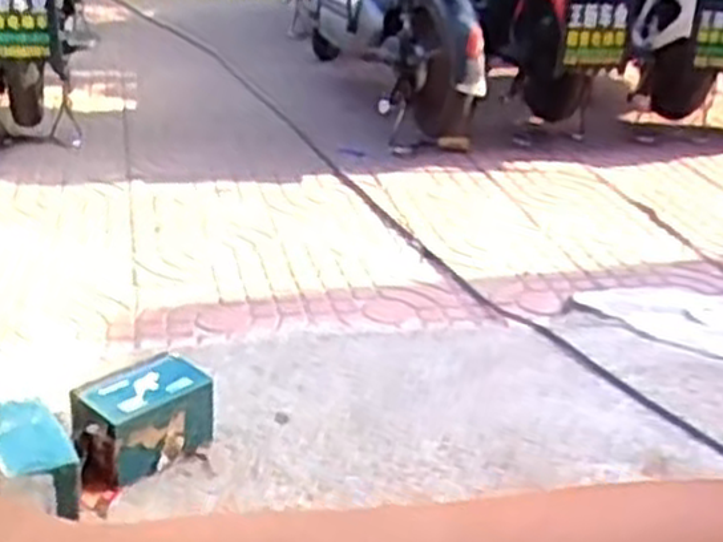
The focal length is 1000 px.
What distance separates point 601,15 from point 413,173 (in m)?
0.66

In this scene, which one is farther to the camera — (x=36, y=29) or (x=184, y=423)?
(x=36, y=29)

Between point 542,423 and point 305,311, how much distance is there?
0.51 meters

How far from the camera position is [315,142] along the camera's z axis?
8.747 ft

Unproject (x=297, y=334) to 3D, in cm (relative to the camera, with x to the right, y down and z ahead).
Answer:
(-10.9, 10.6, 168.3)

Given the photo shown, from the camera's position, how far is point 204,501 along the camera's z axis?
121.4cm

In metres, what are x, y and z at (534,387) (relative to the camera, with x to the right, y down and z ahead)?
(0.266, 0.178, 1.527)

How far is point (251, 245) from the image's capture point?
204.0 cm

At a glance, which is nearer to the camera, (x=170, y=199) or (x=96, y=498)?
(x=96, y=498)

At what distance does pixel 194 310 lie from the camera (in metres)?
1.75

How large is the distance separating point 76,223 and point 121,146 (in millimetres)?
453

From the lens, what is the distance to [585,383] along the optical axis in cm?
154.2

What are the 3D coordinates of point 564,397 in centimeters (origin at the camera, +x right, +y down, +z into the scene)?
(30.7, 19.2, 150.6)

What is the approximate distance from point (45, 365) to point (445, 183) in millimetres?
1178

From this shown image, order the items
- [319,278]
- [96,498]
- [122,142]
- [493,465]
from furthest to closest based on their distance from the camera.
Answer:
[122,142], [319,278], [493,465], [96,498]

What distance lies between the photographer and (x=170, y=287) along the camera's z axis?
184.7 cm

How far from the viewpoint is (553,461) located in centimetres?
133.8

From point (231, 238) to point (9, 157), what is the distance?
703mm

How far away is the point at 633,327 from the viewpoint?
5.758ft

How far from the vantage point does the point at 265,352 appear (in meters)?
1.57

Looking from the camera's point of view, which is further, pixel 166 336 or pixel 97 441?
pixel 166 336

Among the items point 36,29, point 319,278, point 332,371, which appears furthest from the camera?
point 36,29

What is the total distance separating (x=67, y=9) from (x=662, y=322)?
167.6 cm
